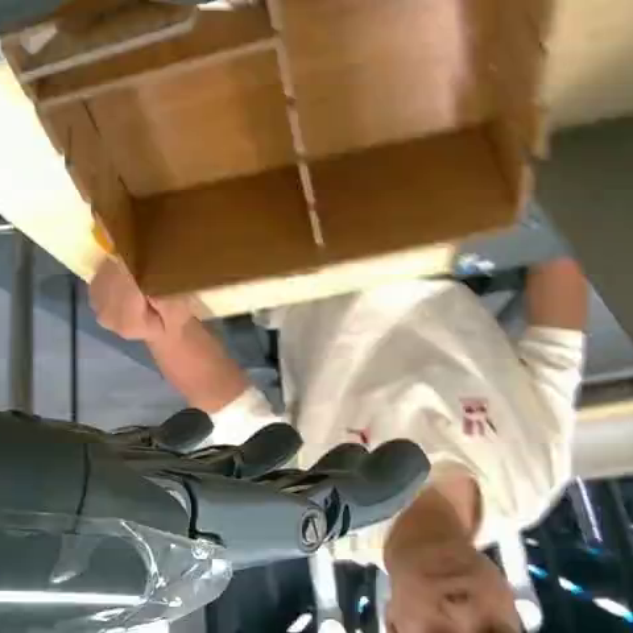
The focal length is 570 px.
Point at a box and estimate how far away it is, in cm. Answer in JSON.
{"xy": [224, 124], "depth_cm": 27.4}
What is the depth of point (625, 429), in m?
1.609
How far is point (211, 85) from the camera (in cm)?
25.8
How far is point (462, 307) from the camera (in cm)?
89.7
